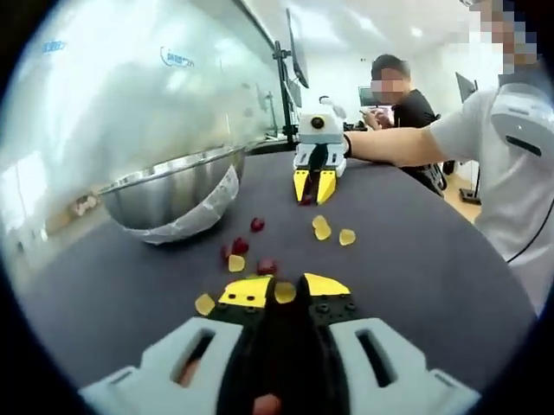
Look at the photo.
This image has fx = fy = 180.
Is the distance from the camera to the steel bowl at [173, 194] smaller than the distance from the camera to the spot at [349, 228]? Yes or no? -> yes
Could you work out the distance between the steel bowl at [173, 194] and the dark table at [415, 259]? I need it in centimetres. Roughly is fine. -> About 21cm, straight-line.
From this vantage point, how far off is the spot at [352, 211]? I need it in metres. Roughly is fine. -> Somewhere near 0.22m.
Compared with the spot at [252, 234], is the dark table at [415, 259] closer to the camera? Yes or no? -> yes
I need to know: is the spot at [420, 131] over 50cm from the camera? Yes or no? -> no
